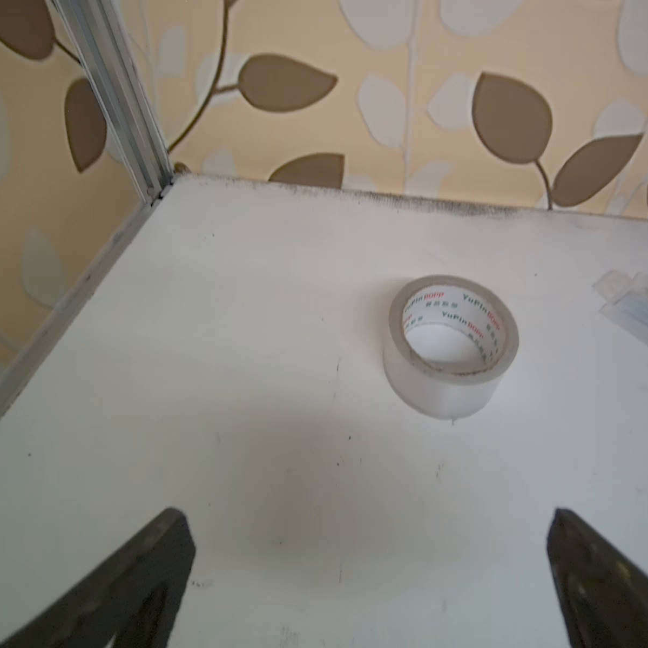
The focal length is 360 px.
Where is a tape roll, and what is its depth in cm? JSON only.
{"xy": [451, 347], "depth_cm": 31.5}
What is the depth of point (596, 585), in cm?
7.5
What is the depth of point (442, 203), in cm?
45.6
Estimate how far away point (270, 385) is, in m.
0.29
